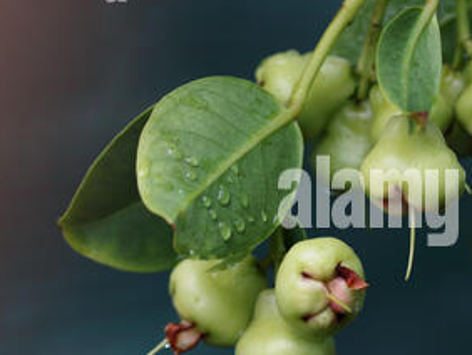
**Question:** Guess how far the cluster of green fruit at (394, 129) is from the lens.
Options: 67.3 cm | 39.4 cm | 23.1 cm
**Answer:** 39.4 cm

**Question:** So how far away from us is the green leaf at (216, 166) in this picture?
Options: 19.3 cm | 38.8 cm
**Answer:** 38.8 cm

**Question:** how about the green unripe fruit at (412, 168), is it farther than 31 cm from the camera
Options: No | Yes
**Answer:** Yes

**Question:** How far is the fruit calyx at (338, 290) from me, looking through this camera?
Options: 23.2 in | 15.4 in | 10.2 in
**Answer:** 15.4 in

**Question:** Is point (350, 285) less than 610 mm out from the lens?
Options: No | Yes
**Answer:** Yes

